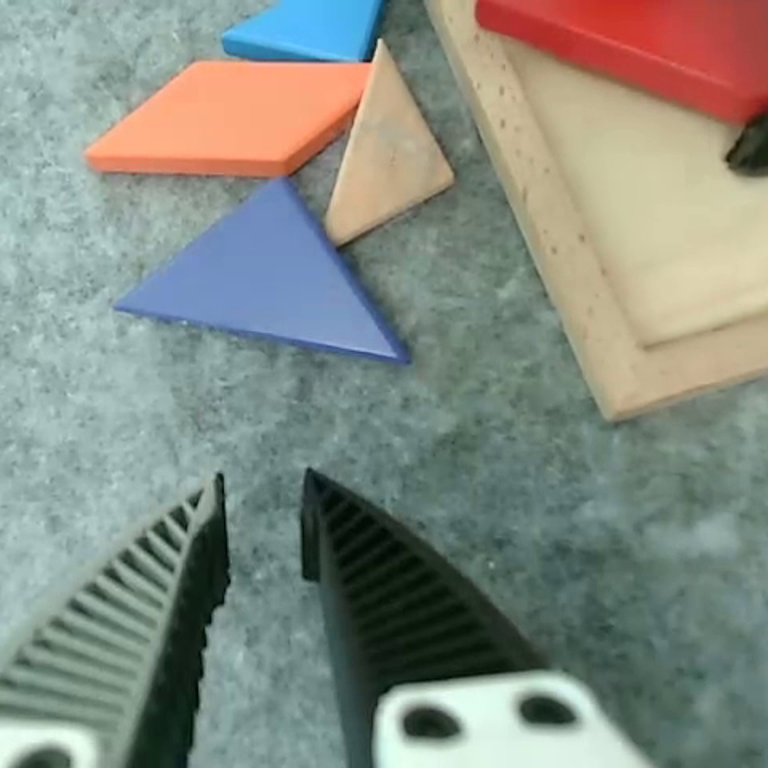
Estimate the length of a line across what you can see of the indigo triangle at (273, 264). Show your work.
True size ≈ 3.4 cm
Opposite edges: (261, 337), (289, 180)
Apparent size = √((289 - 261)² + (337 - 180)²) = 159 px
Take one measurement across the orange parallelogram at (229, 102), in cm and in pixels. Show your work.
True size ≈ 2.8 cm
Opposite edges: (228, 174), (230, 59)
Apparent size = √((230 - 228)² + (174 - 59)²) = 115 px
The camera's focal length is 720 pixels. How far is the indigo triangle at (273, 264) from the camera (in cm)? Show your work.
Distance = focal length × true size / apparent size = 720 × 3.4 / 159 = 15.4 cm
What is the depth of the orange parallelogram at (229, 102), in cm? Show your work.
Distance = focal length × true size / apparent size = 720 × 2.8 / 115 = 17.5 cm
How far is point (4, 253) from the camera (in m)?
0.18
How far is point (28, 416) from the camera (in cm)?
16.8
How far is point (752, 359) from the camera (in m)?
0.14
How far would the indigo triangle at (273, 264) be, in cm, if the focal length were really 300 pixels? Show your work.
Distance = focal length × true size / apparent size = 300 × 3.4 / 159 = 6.4 cm
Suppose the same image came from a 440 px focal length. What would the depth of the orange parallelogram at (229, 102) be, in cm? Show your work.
Distance = focal length × true size / apparent size = 440 × 2.8 / 115 = 10.7 cm
